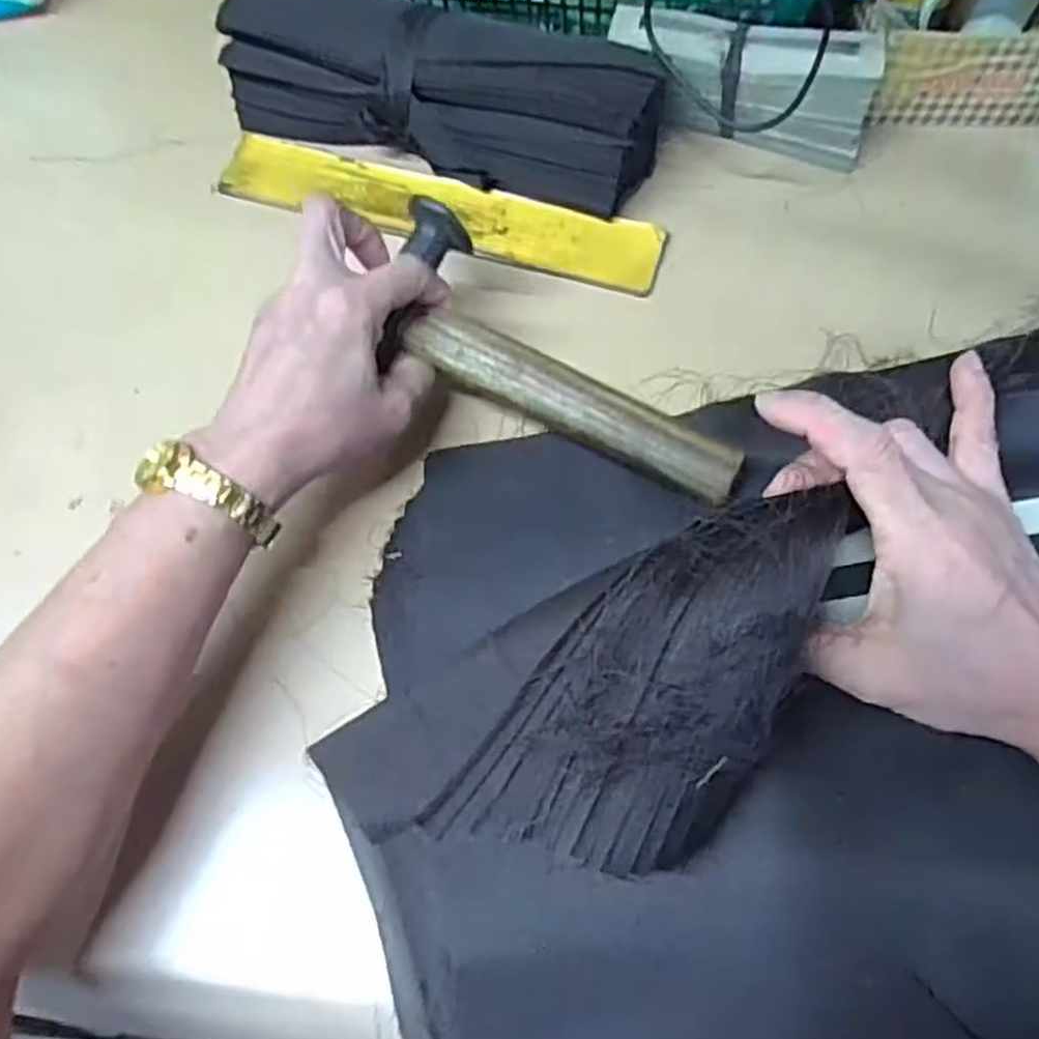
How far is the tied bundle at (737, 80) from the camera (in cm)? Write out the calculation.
Edges: (607, 34), (882, 80)
Actual size ≈ 17.2 cm
Apparent size = √((882 - 607)² + (80 - 34)²) = 279 px
Focal length ≈ 790 px
Distance from the camera = focal length × actual size / apparent size = 790 × 17.2 / 279 = 48.7 cm
